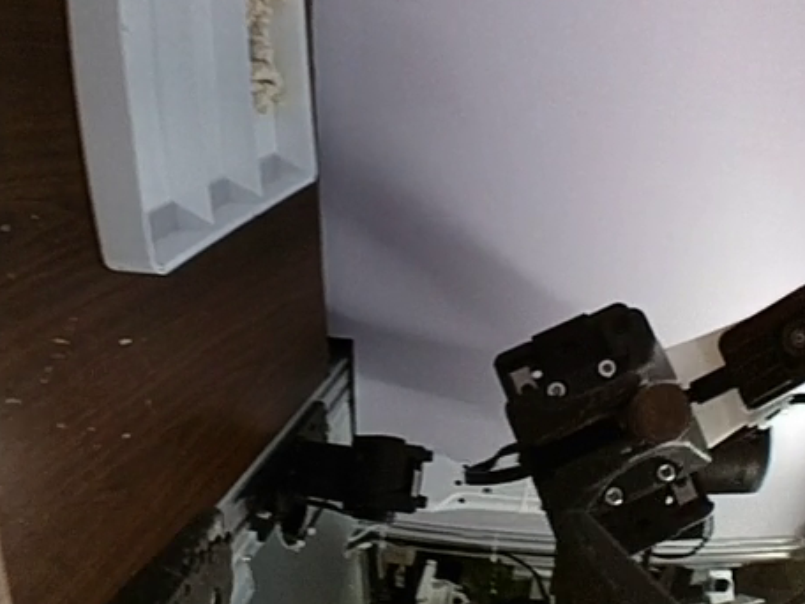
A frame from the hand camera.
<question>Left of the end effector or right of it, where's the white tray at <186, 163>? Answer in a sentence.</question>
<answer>To line up with the white tray at <186, 163>, the gripper must shift left.</answer>
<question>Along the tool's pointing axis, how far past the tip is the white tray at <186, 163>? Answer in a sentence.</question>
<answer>The fingertips would draw even with the white tray at <186, 163> after a forward move of 339 millimeters.</answer>
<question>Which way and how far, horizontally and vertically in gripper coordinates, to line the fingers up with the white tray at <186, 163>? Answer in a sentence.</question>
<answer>Aligning the claw with the white tray at <186, 163> in the end effector's frame takes 154 millimeters to the left and 38 millimeters down.</answer>
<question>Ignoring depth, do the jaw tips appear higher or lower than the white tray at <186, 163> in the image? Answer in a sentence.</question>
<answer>In the image, the jaw tips appear lower than the white tray at <186, 163>.</answer>
